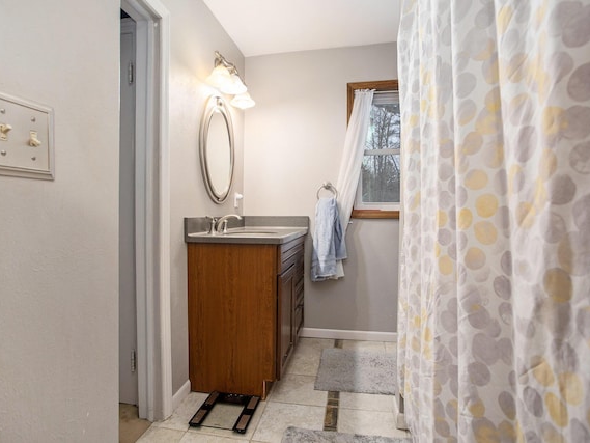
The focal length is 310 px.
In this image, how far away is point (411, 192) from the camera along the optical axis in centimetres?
122

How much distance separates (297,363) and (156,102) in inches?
74.3

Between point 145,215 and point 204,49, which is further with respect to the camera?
point 204,49

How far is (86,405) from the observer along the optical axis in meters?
0.88

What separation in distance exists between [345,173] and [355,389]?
5.21 feet

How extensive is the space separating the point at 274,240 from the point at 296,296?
0.75 m

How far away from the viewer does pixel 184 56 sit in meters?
1.74

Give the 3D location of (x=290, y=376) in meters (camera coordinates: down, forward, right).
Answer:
(1.01, 2.05, -0.03)

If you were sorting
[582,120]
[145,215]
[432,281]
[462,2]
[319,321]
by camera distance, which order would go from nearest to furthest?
[582,120]
[462,2]
[432,281]
[145,215]
[319,321]

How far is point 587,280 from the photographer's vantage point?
46 centimetres

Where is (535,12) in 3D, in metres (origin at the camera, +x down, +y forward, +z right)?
(-0.35, 0.53, 0.40)

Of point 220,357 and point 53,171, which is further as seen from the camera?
point 220,357

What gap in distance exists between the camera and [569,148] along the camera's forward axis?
0.48 m

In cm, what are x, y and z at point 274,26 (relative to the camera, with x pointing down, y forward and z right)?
(-144, 231, -16)

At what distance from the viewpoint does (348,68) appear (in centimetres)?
264

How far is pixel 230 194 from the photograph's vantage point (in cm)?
249

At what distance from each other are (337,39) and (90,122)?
2.22 metres

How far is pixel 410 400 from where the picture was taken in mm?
1232

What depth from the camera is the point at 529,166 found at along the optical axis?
0.55 meters

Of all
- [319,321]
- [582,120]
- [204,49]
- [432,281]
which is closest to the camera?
[582,120]

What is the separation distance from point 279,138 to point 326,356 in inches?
71.6

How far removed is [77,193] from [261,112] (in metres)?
2.13

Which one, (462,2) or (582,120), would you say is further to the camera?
(462,2)
